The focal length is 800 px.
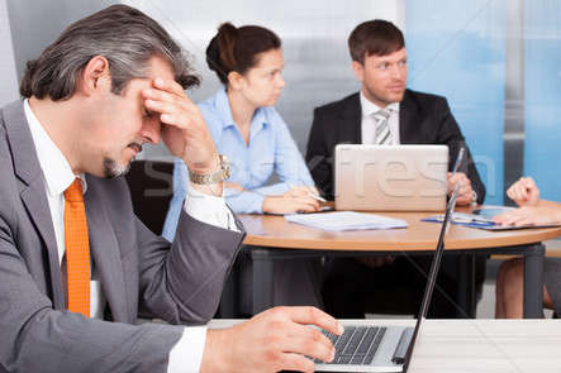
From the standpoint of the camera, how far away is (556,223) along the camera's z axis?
2.43 m

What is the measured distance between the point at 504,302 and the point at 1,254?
6.53ft

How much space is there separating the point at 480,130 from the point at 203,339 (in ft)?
13.9

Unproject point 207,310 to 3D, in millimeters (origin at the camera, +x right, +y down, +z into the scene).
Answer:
(-134, 228, 1482)

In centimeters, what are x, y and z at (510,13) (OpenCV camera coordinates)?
(147, -111, 502)

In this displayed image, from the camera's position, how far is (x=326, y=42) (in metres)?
5.15

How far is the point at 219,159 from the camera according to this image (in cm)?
157

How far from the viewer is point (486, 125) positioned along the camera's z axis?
508 cm

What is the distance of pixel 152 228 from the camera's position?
320cm

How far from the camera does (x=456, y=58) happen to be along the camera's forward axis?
509 centimetres

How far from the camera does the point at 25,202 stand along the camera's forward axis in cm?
123

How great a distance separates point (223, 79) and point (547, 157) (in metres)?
2.64

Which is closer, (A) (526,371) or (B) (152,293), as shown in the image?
(A) (526,371)

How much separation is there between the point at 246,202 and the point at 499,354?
1672 millimetres

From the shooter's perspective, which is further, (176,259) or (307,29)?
(307,29)

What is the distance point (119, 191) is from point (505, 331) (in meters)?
0.74

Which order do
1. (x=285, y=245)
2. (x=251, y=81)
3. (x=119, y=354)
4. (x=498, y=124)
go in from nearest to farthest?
(x=119, y=354) < (x=285, y=245) < (x=251, y=81) < (x=498, y=124)

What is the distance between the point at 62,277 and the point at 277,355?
439 mm

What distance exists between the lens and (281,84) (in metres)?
3.23

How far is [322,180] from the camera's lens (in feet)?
11.6

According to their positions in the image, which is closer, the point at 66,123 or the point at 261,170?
the point at 66,123

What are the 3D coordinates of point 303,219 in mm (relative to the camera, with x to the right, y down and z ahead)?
(73, 105, 2555)

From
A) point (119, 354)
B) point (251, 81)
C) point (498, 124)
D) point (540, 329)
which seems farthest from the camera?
point (498, 124)
